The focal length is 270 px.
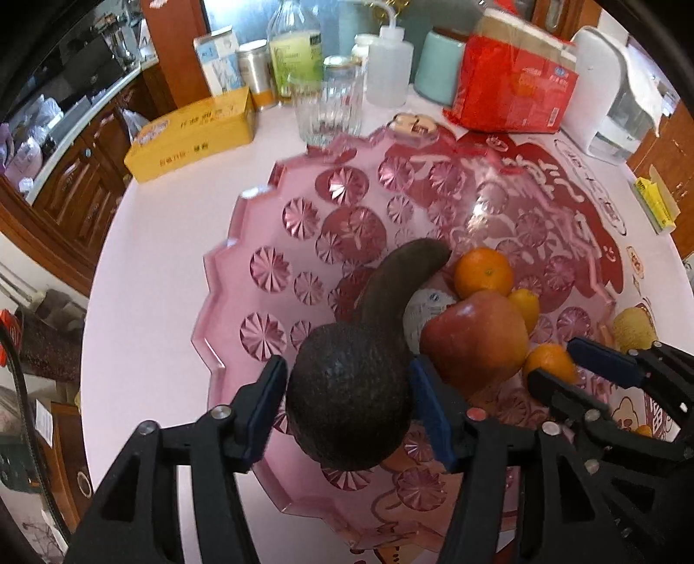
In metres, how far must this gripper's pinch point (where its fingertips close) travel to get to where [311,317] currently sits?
0.052

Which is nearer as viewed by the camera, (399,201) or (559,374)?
(559,374)

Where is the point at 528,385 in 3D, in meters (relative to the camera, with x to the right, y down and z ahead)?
(0.100, 0.050, 0.115)

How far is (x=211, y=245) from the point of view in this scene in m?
0.224

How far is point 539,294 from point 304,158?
207 mm

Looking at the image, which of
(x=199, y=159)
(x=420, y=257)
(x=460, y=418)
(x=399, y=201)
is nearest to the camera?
(x=460, y=418)

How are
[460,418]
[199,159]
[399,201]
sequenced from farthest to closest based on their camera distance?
[199,159] → [399,201] → [460,418]

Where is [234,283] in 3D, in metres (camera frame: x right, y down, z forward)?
(-0.063, -0.006, 0.142)

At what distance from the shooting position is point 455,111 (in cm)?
29.1

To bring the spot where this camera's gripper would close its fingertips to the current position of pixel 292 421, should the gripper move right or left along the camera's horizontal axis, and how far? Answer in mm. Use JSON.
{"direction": "left", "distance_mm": 20}

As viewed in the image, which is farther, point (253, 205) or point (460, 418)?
point (253, 205)

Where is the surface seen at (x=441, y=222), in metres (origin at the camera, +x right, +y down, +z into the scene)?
(0.080, -0.060, 0.207)

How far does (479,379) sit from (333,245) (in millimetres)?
134

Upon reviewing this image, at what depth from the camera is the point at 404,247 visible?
0.602 feet

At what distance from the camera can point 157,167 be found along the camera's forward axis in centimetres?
25.9

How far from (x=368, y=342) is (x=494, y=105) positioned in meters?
0.367

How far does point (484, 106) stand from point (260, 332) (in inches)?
14.92

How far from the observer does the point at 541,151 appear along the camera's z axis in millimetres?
300

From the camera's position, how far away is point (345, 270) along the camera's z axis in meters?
0.200

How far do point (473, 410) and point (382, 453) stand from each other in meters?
0.039

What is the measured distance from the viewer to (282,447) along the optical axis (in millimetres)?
109

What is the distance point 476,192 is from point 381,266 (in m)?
0.109

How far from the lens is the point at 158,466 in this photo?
0.158 feet

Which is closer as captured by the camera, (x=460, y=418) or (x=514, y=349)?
(x=460, y=418)

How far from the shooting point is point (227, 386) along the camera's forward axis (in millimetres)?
114

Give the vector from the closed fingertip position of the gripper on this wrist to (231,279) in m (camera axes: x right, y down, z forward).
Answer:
(-0.064, -0.043, 0.011)

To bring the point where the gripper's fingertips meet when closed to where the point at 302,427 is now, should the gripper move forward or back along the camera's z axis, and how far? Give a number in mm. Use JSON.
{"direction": "back", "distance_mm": 42}
